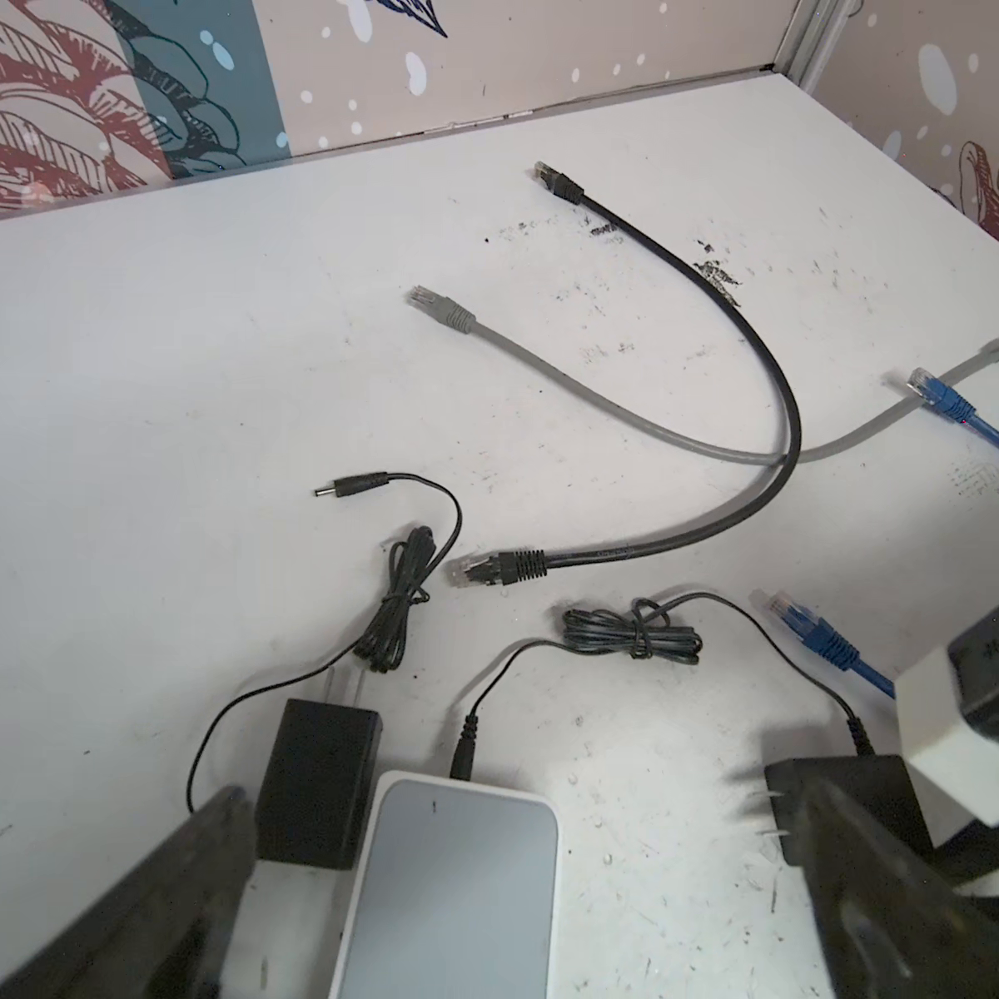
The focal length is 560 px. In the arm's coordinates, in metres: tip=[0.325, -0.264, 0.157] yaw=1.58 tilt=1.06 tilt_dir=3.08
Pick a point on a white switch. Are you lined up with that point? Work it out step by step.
White switch: at (454, 890)
Where the gripper would land, going straight down: (470, 852)
Gap right in the picture ≈ -0.005 m
Gap up in the picture ≈ -0.011 m
Picture right, in the arm's axes = (cos(yaw), sin(yaw)) = (cos(1.58), sin(1.58)) = (-0.009, 1.000)
Picture up, in the arm's axes = (-sin(yaw), cos(yaw)) = (-1.000, -0.009)
Move = gap right · picture right + gap up · picture up = -0.005 · (-0.009, 1.000) + (-0.011) · (-1.000, -0.009) = (0.011, -0.005) m
Target = tip + move = (0.325, -0.264) + (0.011, -0.005) = (0.336, -0.269) m
Length of the move = √(0.011² + (-0.005)²) = 0.012 m
Lined up (within 0.02 m)? 0.012 < 0.02, so yes
